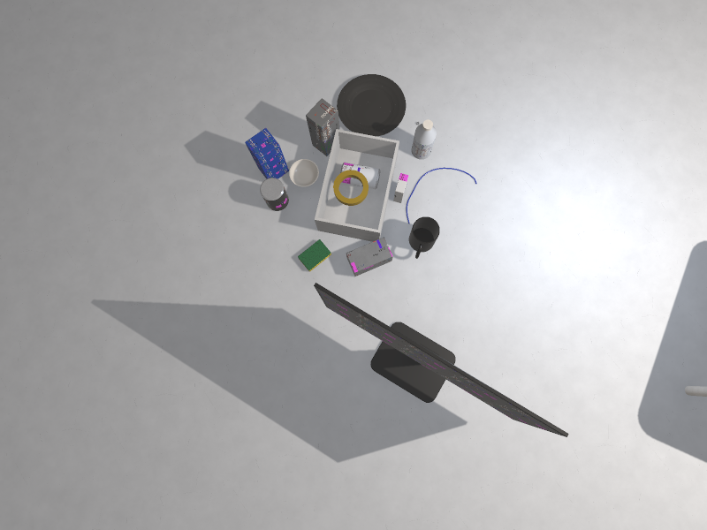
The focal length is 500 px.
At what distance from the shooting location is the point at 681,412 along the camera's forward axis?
1.46 m

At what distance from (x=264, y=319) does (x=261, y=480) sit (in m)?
0.47

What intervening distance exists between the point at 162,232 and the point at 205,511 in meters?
0.86

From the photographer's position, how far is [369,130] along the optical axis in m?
1.66

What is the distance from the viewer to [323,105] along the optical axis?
146.9 centimetres

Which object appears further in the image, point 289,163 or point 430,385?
point 289,163

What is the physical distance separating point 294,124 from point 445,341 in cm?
87.0

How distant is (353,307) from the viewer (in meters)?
1.03

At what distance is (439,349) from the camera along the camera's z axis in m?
1.50

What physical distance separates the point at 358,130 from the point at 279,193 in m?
0.36

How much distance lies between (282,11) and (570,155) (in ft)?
3.67

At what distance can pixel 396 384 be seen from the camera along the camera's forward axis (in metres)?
1.48

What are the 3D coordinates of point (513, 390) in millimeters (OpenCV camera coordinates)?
(476, 376, 1482)

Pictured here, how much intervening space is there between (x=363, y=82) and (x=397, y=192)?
0.44 metres

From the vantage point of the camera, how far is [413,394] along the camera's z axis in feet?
4.84

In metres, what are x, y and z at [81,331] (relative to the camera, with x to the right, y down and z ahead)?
(-0.846, 0.208, 1.546)

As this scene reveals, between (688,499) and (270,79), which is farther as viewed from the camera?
(270,79)

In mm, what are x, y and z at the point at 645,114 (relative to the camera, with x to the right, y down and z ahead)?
(976, -503, 1659)

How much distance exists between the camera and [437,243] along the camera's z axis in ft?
5.19

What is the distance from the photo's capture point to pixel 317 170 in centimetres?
161.0

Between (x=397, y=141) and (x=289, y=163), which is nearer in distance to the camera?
(x=397, y=141)
